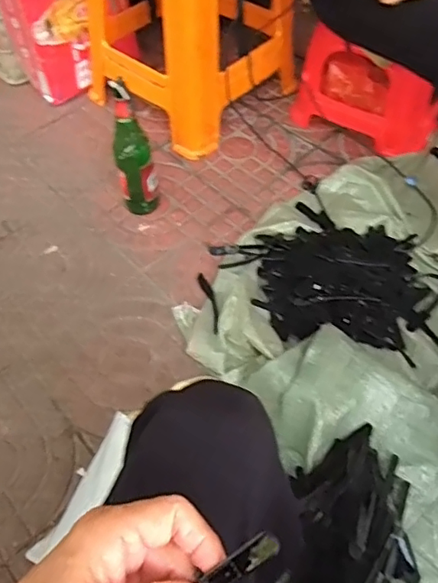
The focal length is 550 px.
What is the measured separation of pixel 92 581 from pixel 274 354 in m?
0.595

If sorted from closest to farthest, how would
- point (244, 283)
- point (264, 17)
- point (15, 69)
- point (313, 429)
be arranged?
point (313, 429), point (244, 283), point (264, 17), point (15, 69)

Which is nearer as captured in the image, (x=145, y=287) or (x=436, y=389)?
(x=436, y=389)

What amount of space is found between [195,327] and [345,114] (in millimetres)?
530

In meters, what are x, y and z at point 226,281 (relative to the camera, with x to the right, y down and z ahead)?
(0.012, -0.018, 0.936)

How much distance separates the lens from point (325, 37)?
1038 millimetres

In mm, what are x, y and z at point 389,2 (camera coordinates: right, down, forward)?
(232, -393, 726)

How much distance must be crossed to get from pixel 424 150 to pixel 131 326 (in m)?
0.680

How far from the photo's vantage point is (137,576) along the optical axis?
0.274m

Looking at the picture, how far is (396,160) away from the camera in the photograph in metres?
1.080

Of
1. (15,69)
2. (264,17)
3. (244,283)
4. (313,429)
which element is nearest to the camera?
(313,429)

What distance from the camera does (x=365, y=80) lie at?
1063mm

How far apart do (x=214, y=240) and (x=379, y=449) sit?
0.454 metres

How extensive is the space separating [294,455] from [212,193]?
53.2 cm

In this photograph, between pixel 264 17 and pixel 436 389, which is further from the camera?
pixel 264 17

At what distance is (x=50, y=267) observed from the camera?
980mm

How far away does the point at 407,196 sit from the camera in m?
1.030

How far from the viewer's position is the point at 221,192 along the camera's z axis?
1.100 m

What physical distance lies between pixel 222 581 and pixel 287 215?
80.0 cm

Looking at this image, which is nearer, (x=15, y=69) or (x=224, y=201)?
(x=224, y=201)

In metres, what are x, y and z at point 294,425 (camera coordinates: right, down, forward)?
(0.104, 0.183, 0.795)

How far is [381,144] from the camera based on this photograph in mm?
1100

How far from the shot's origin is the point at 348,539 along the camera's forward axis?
0.699 metres
